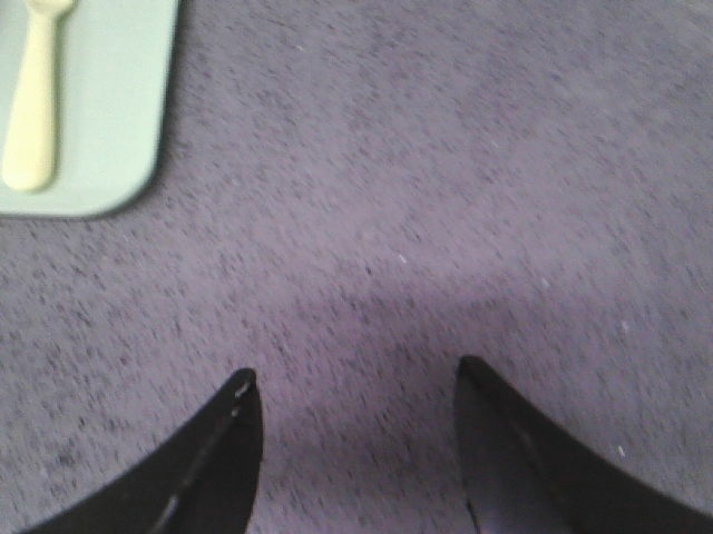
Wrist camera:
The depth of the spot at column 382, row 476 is 245 mm.
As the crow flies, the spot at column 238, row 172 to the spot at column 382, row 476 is 166 mm.
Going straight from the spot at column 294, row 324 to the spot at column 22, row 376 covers 120 mm.
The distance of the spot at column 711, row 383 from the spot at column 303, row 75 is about 272 mm.
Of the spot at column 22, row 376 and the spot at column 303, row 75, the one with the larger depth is the spot at column 303, row 75.
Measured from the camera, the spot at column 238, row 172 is 290 mm away.
